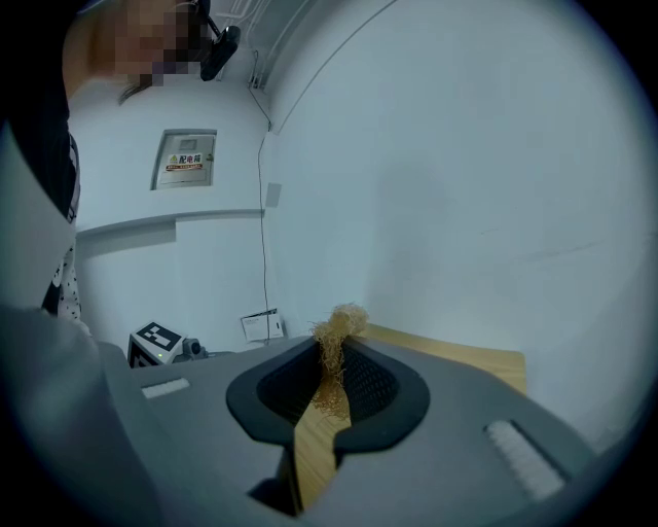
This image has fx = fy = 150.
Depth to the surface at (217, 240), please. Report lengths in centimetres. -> 97.6 cm
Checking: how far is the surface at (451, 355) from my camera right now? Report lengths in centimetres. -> 31.2 cm
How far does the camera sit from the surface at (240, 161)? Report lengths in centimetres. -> 103.5 cm
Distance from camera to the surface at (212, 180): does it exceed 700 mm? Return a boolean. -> true
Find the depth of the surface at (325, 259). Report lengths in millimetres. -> 766 mm
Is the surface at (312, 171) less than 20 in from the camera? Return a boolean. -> false
